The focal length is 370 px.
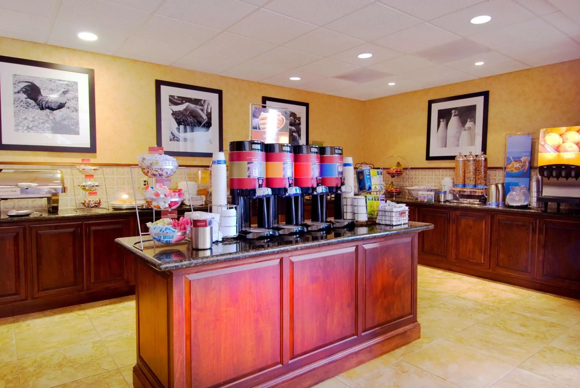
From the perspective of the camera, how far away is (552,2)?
2.97 meters

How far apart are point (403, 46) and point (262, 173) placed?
2.56 m

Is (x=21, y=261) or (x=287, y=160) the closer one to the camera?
(x=287, y=160)

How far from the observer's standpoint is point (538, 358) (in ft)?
8.92

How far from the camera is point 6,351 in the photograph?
2.80 metres

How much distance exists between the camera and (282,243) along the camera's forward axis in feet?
7.07

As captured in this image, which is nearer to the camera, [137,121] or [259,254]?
[259,254]

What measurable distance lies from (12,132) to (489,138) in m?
5.84

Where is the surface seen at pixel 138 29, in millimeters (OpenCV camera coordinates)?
(-1446, -1573, 3578)

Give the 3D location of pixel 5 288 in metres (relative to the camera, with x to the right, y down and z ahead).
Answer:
(-2.57, 0.85, 3.38)

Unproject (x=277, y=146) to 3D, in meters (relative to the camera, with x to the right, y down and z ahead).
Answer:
(-0.08, -0.32, 2.53)

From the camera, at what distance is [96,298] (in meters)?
3.88

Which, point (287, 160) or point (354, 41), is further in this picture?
point (354, 41)

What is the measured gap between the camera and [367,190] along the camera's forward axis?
124 inches

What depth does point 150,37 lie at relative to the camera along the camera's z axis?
12.4ft

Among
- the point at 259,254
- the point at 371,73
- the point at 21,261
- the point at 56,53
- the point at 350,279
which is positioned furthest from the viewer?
the point at 371,73

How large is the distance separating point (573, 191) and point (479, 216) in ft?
3.25

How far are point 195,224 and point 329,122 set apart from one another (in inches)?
196

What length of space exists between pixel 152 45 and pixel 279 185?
8.44 ft

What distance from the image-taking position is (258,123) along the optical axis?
2.81 m

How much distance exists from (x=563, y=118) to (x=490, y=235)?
167 cm

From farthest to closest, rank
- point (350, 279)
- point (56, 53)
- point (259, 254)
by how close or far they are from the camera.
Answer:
point (56, 53) > point (350, 279) > point (259, 254)

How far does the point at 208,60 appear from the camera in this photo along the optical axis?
457cm
